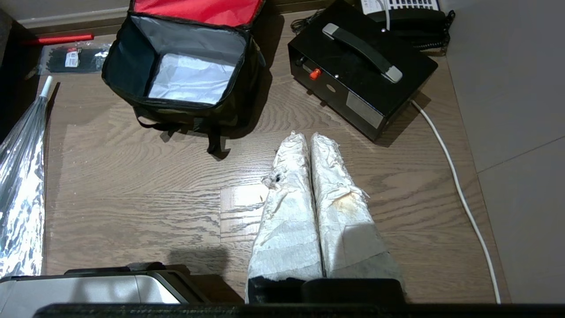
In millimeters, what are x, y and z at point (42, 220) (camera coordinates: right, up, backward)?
(-608, -148, -711)

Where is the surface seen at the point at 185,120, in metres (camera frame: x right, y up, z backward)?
(-0.233, 0.099, -0.678)

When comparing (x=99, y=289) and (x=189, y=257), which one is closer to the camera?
(x=99, y=289)

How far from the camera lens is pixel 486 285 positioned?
0.609 m

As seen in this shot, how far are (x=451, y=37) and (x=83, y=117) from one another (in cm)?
101.4

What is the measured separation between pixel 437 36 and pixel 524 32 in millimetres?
250

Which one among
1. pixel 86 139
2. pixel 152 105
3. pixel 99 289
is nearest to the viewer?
pixel 99 289

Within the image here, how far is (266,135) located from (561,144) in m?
0.570

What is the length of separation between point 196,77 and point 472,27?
69.4cm

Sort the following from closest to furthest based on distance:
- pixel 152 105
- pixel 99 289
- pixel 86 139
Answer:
1. pixel 99 289
2. pixel 152 105
3. pixel 86 139

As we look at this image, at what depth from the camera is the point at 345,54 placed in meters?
0.614

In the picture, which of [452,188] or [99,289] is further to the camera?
[452,188]

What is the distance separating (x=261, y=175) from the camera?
0.708 metres

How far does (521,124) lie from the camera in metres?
0.519

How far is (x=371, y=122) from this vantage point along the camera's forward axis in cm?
62.6

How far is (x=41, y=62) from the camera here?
2.804 ft

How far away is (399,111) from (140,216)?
0.657 metres

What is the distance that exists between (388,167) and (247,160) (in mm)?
348

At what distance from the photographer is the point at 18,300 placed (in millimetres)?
426

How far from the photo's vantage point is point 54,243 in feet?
2.304

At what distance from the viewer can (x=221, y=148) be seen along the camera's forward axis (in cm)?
73.8

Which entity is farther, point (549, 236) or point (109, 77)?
point (109, 77)

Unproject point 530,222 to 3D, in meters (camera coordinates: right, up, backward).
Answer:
(0.466, -0.114, -0.526)
